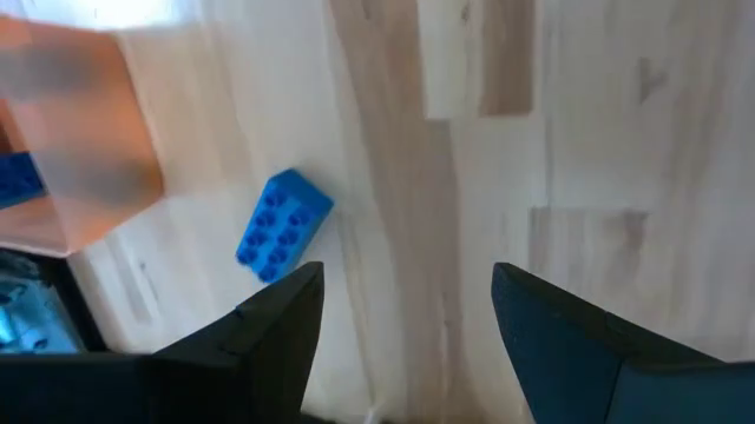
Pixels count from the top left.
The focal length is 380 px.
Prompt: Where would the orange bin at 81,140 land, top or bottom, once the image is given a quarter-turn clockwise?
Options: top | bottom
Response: top

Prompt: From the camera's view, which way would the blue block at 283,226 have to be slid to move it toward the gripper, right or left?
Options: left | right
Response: right

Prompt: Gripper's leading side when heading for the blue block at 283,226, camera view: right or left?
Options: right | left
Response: left

